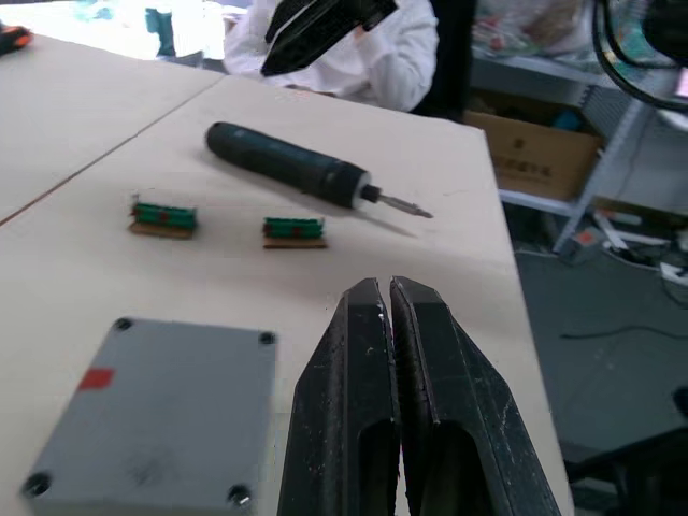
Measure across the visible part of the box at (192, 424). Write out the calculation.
Actual span ≈ 7.4 cm
Edge pixels: (62, 415), (271, 431)
Span in the image = √((271 - 62)² + (431 - 415)²) = 210 px
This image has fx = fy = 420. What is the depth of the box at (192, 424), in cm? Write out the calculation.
Distance = focal length × actual span / span in the image = 420 × 7.4 / 210 = 14.8 cm
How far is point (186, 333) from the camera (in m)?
0.187
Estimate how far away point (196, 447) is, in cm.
14.7
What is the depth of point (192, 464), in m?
0.143
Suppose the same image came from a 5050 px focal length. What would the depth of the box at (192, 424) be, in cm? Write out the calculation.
Distance = focal length × actual span / span in the image = 5050 × 7.4 / 210 = 178.0 cm
